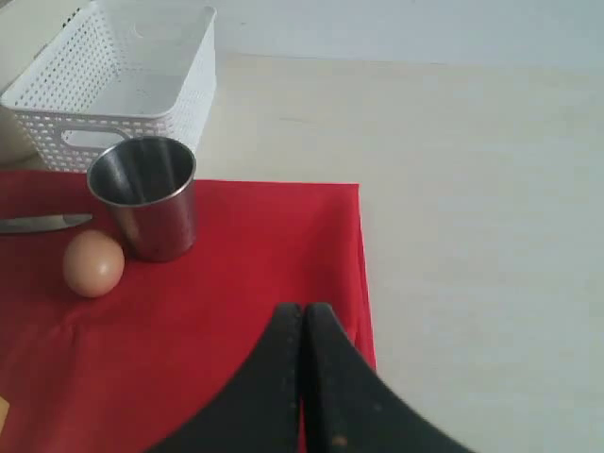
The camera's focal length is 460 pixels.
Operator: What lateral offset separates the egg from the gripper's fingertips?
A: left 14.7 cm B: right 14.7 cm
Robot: A
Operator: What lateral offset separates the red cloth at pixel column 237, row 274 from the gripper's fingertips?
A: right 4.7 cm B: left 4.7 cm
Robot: B
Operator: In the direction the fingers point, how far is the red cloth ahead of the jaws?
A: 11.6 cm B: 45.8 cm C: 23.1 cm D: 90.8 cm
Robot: C
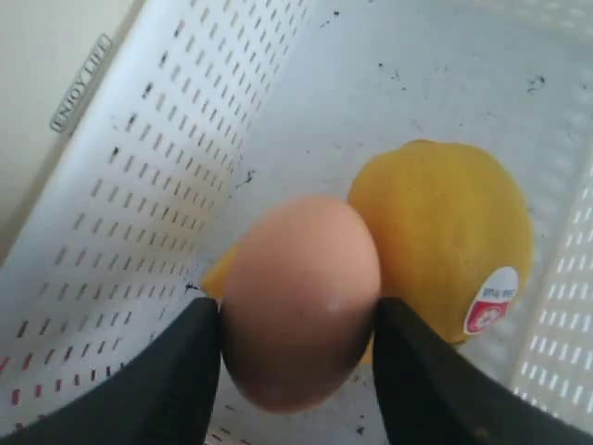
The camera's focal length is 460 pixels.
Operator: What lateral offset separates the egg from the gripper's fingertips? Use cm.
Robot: Right 0.2 cm.
